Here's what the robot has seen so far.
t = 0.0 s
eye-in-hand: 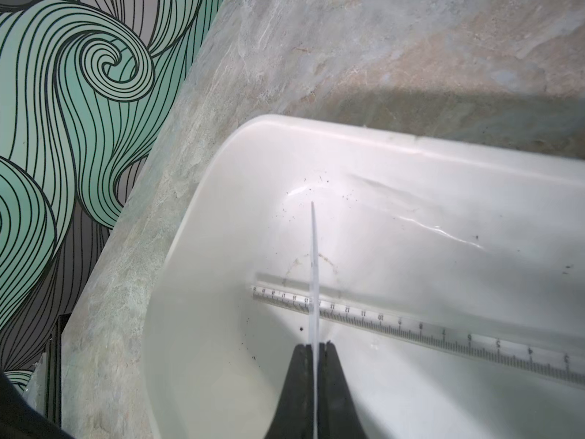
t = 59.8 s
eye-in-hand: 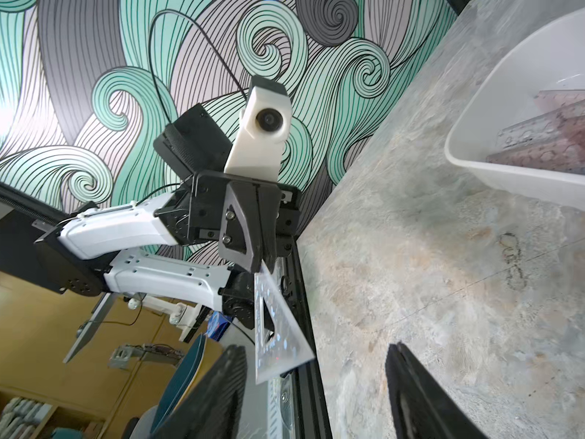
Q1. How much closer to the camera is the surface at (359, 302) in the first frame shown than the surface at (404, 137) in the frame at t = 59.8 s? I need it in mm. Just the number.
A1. 330

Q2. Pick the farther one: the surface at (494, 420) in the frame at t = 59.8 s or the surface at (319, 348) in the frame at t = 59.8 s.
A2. surface at (319, 348) in the frame at t = 59.8 s

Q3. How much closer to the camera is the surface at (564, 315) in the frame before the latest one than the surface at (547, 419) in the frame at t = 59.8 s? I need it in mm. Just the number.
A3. 65

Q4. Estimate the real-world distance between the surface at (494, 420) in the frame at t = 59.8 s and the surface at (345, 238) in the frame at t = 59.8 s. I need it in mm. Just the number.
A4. 328

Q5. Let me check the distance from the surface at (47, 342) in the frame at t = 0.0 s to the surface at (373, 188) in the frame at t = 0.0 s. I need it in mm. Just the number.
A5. 720

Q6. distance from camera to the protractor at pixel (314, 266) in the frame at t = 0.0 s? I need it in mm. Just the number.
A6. 154

